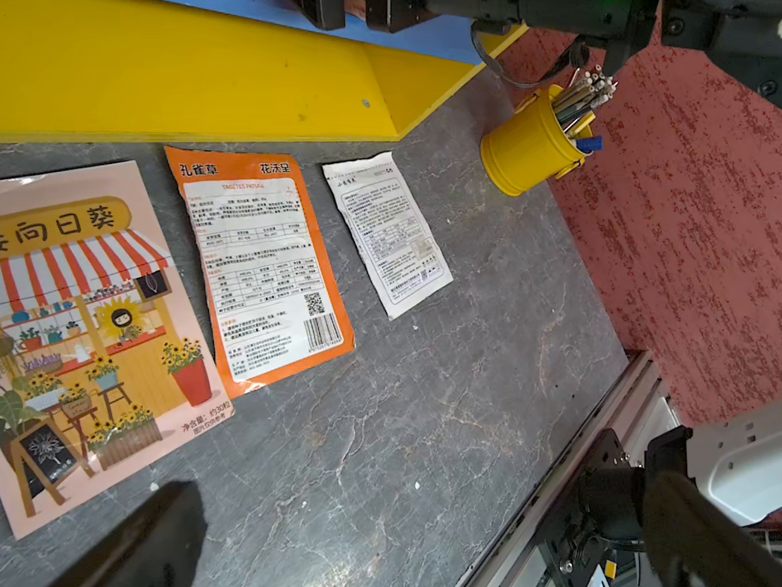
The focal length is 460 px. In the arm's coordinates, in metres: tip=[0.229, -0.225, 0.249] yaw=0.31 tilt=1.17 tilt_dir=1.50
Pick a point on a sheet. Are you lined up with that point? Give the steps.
Sheet: at (90, 382)
Going straight down, the gripper lands at: (130, 527)
Gap right in the picture ≈ -0.040 m
Gap up in the picture ≈ 0.065 m
Picture right, in the arm's axes = (cos(yaw), sin(yaw)) = (cos(0.31), sin(0.31)) = (0.952, 0.305)
Picture up, in the arm's axes = (-sin(yaw), cos(yaw)) = (-0.305, 0.952)
Move = gap right × picture right + gap up × picture up = -0.040 × (0.952, 0.305) + 0.065 × (-0.305, 0.952) = (-0.058, 0.050) m
New position = tip + move = (0.229, -0.225) + (-0.058, 0.050) = (0.171, -0.175) m
Distance to move = √((-0.058)² + 0.050²) = 0.077 m
Lined up (within 0.02 m)? 0.077 ≥ 0.02, so no
